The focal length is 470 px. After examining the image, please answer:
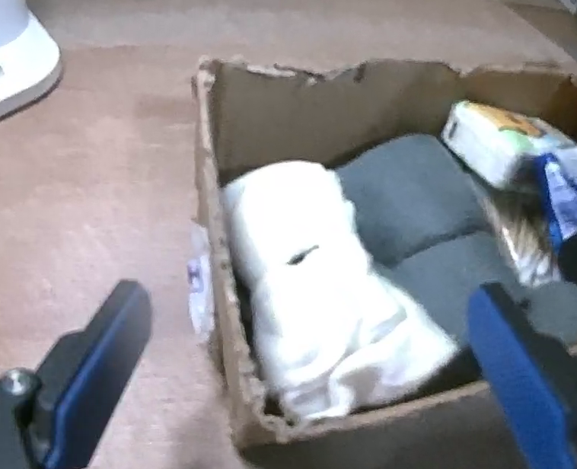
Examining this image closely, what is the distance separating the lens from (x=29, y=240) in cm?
17.2

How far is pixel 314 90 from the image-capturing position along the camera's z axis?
172 millimetres

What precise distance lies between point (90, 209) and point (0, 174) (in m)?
0.051

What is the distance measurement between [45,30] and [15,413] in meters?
0.235

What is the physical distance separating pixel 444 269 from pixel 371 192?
0.139ft

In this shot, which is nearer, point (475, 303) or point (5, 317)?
point (475, 303)

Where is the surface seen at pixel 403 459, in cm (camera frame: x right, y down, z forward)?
(4.0, 8.3, 15.3)

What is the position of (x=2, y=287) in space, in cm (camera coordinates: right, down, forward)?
(-11.2, 2.4, 15.9)

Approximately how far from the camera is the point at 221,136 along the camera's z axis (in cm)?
17.7

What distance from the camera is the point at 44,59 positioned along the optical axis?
0.702 ft

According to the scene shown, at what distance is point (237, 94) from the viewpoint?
16.5 cm

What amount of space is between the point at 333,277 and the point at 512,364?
0.061 meters

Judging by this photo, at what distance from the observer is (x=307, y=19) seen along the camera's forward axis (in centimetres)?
29.8

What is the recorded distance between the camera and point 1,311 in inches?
6.05

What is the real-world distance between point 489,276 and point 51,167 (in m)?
0.187

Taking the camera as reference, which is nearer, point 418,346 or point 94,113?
point 418,346

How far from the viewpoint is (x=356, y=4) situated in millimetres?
323

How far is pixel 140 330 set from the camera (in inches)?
4.32

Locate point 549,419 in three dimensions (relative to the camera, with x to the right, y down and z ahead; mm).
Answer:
(46, 35, 71)

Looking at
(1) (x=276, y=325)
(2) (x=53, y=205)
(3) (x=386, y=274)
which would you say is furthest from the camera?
(2) (x=53, y=205)

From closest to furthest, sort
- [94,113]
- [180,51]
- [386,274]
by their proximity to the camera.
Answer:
[386,274] < [94,113] < [180,51]

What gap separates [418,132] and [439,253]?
0.066 m

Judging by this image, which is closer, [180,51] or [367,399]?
[367,399]
